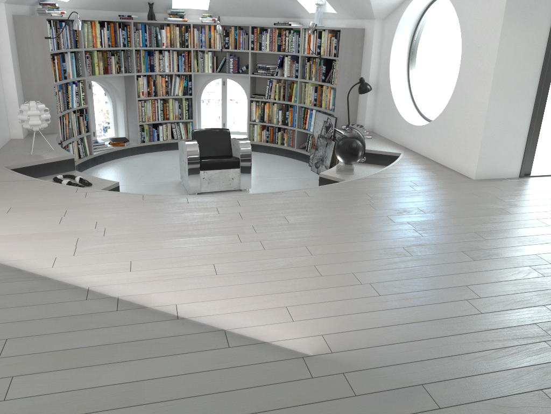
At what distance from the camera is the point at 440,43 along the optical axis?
98.3ft

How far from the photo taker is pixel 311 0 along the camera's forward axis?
7175 mm

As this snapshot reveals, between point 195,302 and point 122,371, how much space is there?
57 cm

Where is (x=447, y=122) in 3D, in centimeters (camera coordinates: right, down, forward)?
(181, -74, 501)

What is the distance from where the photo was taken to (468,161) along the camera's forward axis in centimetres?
472

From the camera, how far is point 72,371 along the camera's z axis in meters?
1.92

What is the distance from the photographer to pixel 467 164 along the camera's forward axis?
187 inches

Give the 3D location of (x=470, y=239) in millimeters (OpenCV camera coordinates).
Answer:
(1346, 323, 3291)

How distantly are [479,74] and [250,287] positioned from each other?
3.25 meters

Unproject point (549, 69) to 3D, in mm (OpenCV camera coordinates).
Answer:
(2578, -1160, 4494)

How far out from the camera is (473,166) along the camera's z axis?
4651 millimetres

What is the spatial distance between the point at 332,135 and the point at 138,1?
3.55m

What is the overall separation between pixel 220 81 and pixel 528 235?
2999cm

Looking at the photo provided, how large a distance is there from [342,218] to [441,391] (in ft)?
5.89

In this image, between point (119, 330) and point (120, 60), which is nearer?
point (119, 330)

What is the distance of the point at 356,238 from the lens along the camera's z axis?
3.24 metres

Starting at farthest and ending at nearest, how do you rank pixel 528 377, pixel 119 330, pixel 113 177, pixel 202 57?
pixel 202 57, pixel 113 177, pixel 119 330, pixel 528 377

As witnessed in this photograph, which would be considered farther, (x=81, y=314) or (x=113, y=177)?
(x=113, y=177)

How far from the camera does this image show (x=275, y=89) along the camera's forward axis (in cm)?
773

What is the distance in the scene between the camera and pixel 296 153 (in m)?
7.75

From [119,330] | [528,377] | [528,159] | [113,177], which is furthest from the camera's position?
[113,177]

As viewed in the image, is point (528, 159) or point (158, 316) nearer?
point (158, 316)

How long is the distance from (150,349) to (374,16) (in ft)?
17.4
